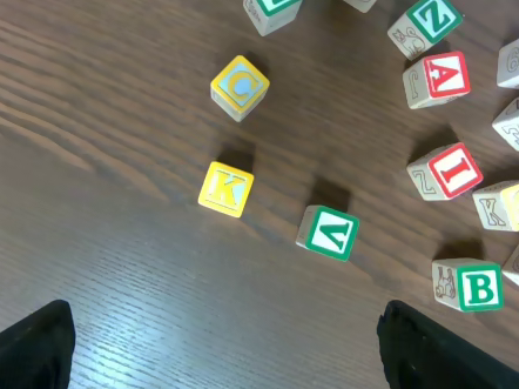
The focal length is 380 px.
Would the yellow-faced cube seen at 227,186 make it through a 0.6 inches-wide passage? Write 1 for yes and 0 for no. 0
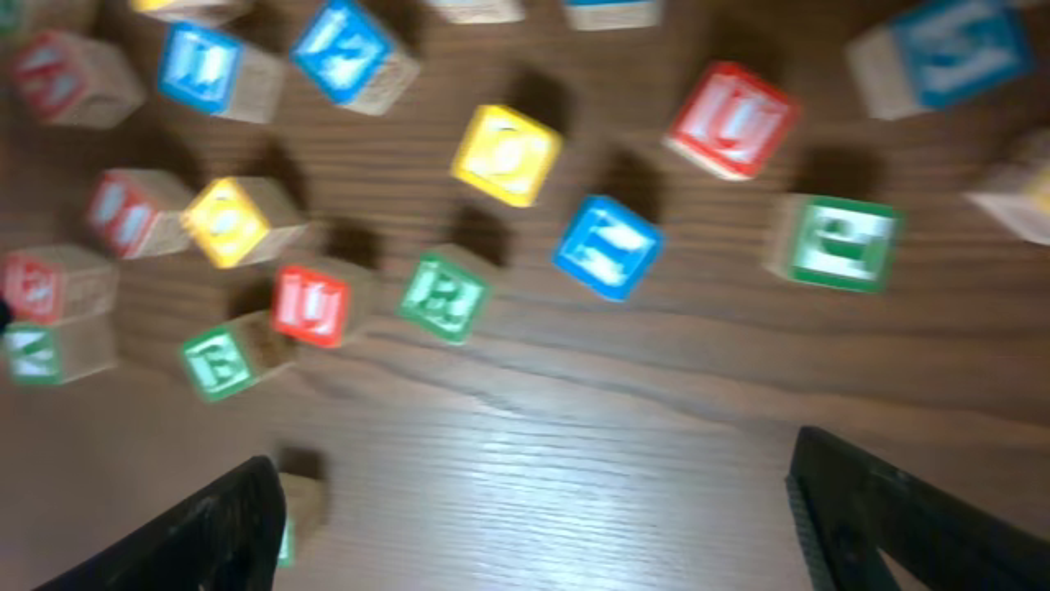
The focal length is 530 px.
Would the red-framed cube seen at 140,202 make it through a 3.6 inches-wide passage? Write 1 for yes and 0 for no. 1
